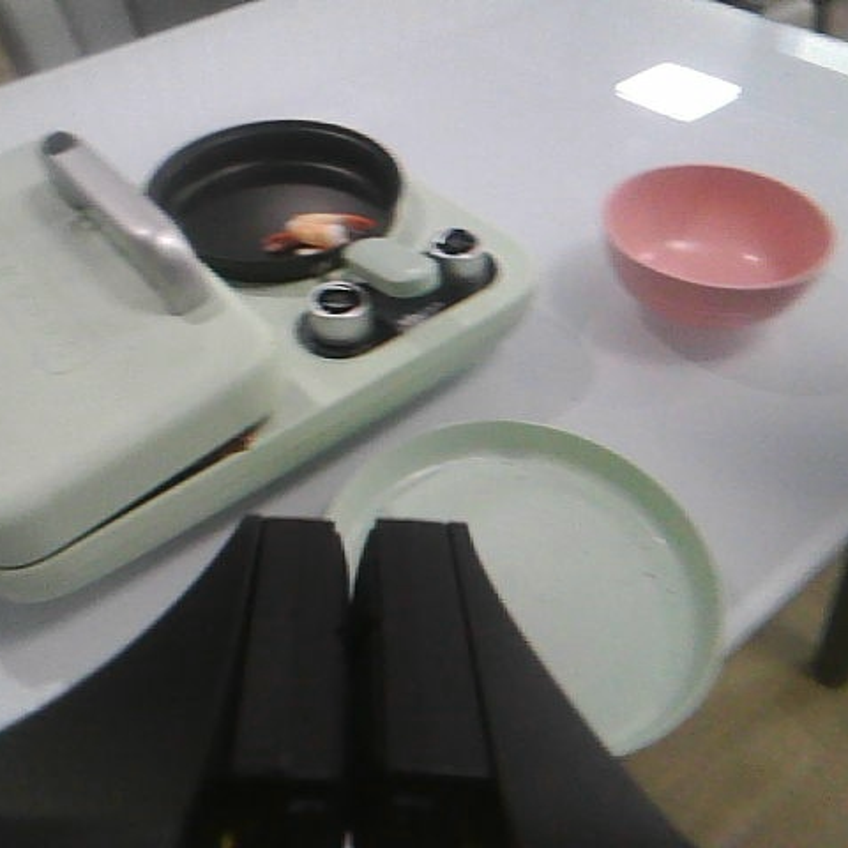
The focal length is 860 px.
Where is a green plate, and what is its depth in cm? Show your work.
Pixel: (596, 560)
Opposite edges: (399, 445), (715, 675)
Size in pixels = √((715 − 399)² + (675 − 445)²) = 391 px
Physical size ≈ 18.4 cm
Depth = focal length × physical size / size in pixels = 860 × 18.4 / 391 = 40.5 cm
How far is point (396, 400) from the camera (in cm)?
47.6
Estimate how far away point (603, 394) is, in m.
0.52
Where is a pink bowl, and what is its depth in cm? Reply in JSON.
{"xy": [718, 246], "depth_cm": 57.9}
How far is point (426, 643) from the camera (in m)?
0.09
